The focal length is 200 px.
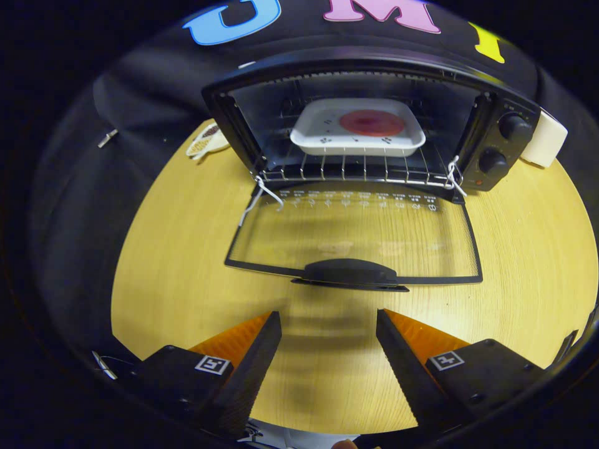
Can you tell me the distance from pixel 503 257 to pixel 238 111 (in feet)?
1.247

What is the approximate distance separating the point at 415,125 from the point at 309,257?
9.09 inches

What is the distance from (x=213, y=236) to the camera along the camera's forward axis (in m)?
0.284

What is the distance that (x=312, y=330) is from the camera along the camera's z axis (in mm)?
191

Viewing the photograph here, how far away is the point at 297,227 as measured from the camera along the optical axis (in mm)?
259

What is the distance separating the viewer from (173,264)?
28.2 cm

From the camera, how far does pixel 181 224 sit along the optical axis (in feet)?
1.045

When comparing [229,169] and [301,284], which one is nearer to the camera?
[301,284]

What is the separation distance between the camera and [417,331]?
0.305 feet

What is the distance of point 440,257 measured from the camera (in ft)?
0.630

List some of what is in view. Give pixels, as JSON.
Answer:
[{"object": "glass door", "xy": [355, 234]}, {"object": "door handle", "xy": [350, 273]}]

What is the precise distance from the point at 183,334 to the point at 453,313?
0.354 m

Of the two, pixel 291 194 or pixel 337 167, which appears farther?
pixel 291 194

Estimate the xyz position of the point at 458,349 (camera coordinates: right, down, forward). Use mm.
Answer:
(71, 68, 55)

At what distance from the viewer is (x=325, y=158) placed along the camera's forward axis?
0.229 metres

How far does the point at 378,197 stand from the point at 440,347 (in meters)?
0.221

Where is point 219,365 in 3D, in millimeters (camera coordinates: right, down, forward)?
(-40, 70, 65)

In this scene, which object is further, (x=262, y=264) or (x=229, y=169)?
(x=229, y=169)
